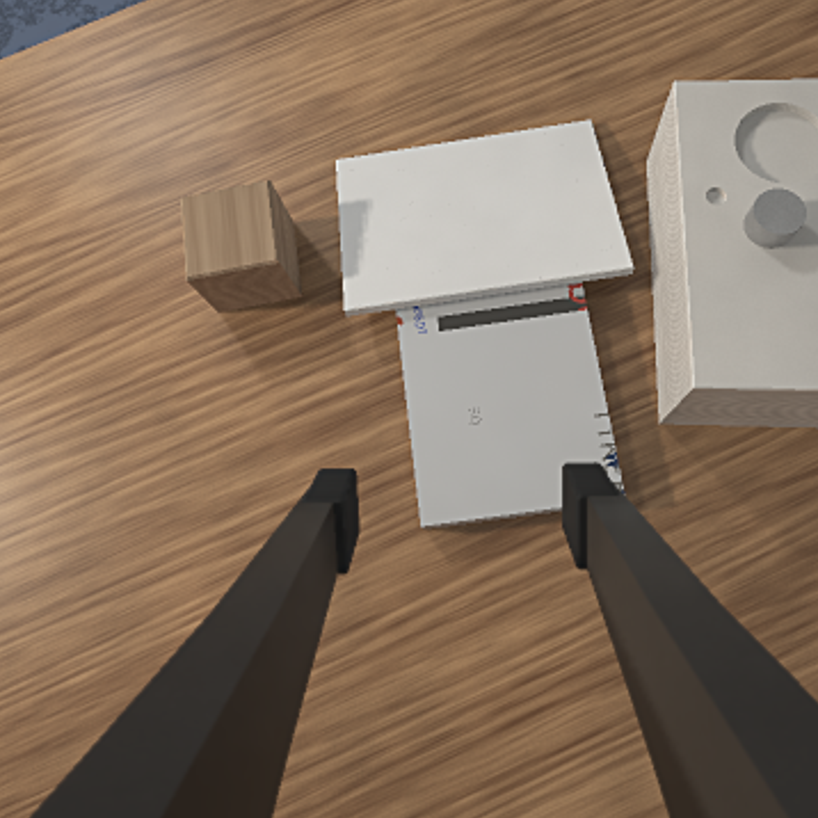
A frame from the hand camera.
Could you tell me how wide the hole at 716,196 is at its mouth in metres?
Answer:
0.007
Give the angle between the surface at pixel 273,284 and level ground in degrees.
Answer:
90
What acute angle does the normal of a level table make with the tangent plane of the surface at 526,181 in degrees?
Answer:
79
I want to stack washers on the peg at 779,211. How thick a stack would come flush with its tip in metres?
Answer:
0.011
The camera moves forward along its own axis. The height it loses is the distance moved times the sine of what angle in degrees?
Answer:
75
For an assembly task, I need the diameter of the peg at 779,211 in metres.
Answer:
0.018
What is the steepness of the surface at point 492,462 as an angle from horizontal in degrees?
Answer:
0
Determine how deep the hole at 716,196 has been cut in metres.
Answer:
0.003
